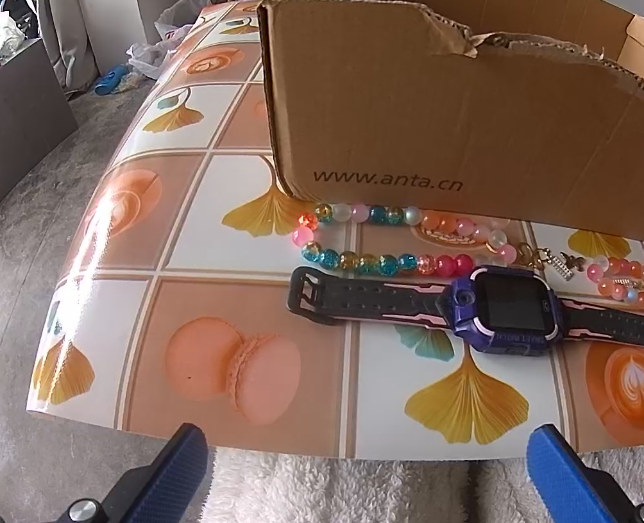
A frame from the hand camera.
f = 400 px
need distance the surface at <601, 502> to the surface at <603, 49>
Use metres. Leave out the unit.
0.440
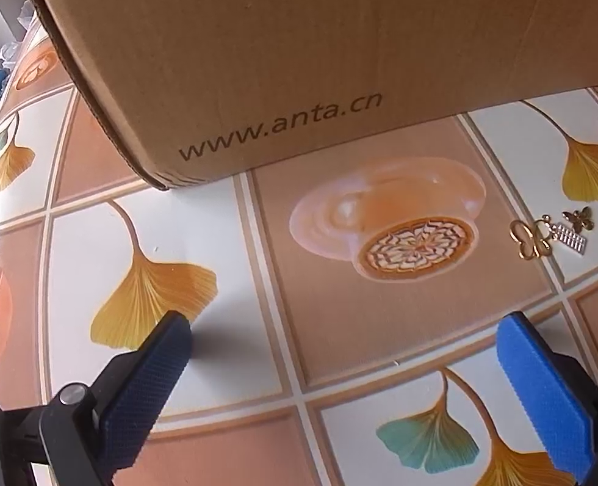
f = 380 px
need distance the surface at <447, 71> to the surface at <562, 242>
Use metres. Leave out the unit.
0.080
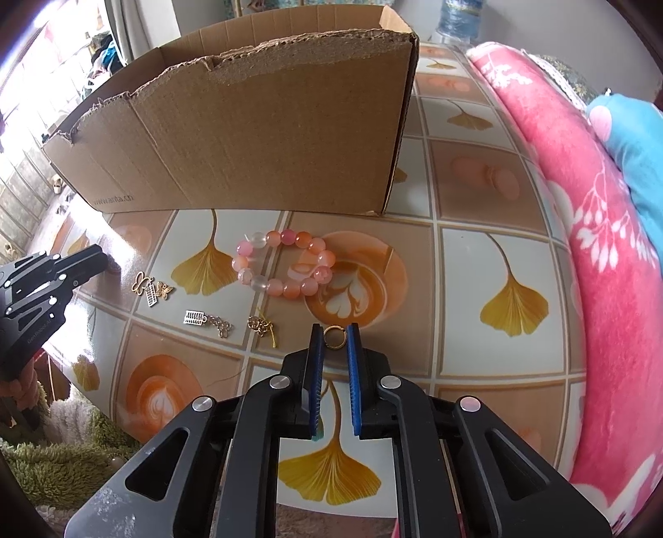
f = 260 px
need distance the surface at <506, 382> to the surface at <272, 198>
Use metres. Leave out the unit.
0.180
